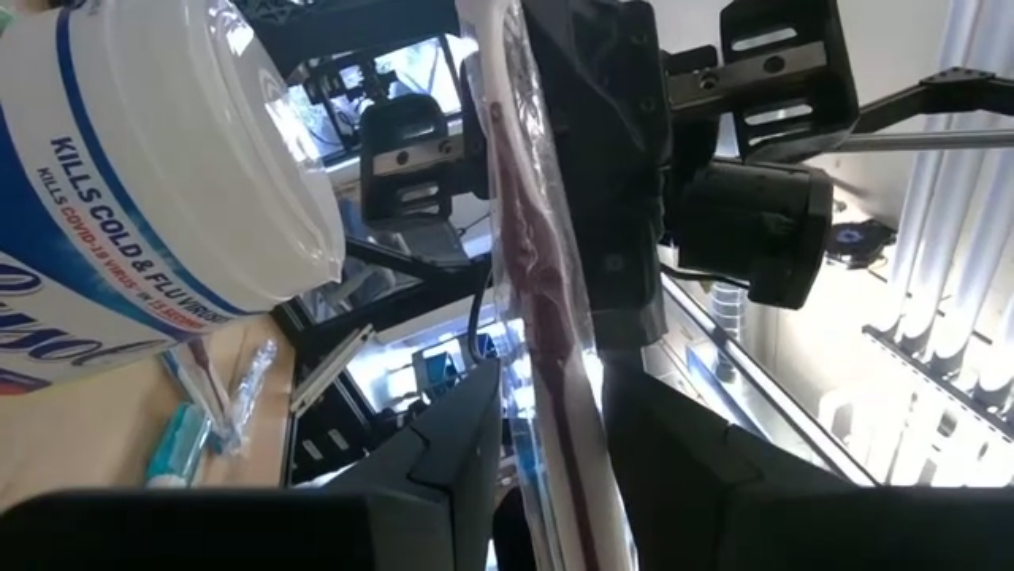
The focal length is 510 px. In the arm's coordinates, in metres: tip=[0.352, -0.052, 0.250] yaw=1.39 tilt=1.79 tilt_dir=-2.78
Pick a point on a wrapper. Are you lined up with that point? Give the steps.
Wrapper: at (564, 427)
Going straight down, the gripper lands: left of the image
Gap right in the image ≈ 0.009 m
Gap up in the image ≈ -0.006 m
Image right, in the arm's axes = (cos(yaw), sin(yaw)) = (cos(1.39), sin(1.39)) = (0.180, 0.984)
Image up, in the arm's axes = (-sin(yaw), cos(yaw)) = (-0.984, 0.180)
Move = gap right · image right + gap up · image up = 0.009 · (0.180, 0.984) + (-0.006) · (-0.984, 0.180) = (0.008, 0.008) m
Goal = tip + move = (0.352, -0.052) + (0.008, 0.008) = (0.360, -0.044) m
Length of the move = √(0.008² + 0.008²) = 0.011 m
Lined up (within 0.02 m)? 0.011 < 0.02, so yes
